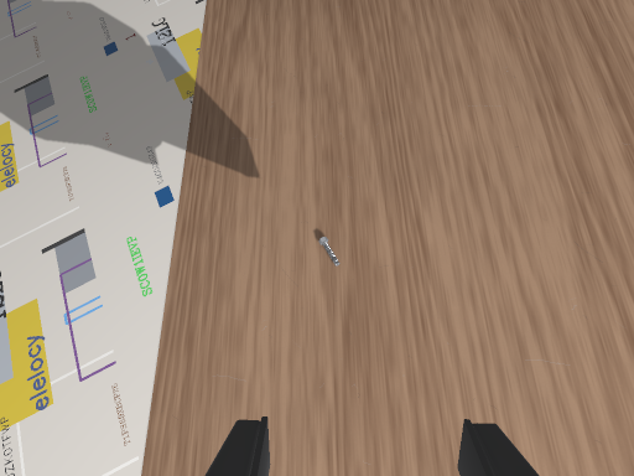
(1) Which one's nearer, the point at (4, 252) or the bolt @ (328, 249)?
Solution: The bolt @ (328, 249)
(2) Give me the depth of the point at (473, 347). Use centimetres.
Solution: About 21.5 cm
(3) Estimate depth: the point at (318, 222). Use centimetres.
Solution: About 26.1 cm
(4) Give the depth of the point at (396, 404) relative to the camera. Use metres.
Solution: About 0.210 m
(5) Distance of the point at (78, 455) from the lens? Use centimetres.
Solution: About 22.8 cm
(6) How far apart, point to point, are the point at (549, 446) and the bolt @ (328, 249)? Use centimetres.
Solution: About 14.1 cm
